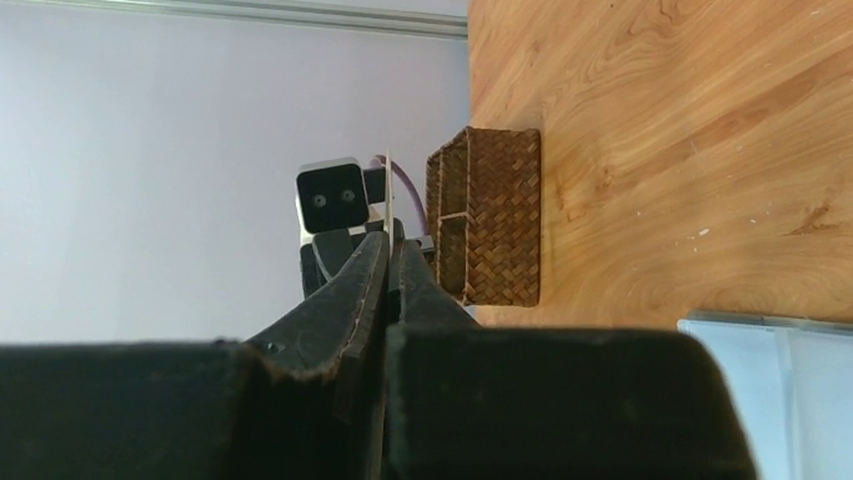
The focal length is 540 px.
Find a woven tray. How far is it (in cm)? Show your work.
Location: (485, 168)
Endpoints: (483, 129), (483, 304)
Size in pixels = 304 − 129 = 175 px
Physical size ≈ 18.1 cm
Depth = focal length × physical size / size in pixels = 540 × 18.1 / 175 = 55.9 cm
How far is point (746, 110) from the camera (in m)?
0.29
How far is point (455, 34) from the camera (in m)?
0.98
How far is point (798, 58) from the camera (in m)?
0.25
